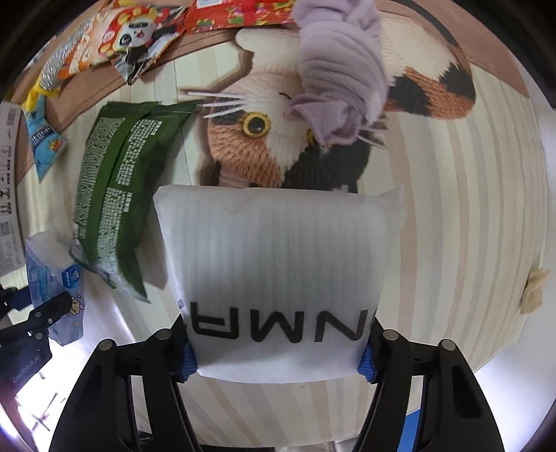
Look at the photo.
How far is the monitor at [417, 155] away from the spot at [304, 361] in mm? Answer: No monitor visible.
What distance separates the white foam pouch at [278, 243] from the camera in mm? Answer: About 71 millimeters.
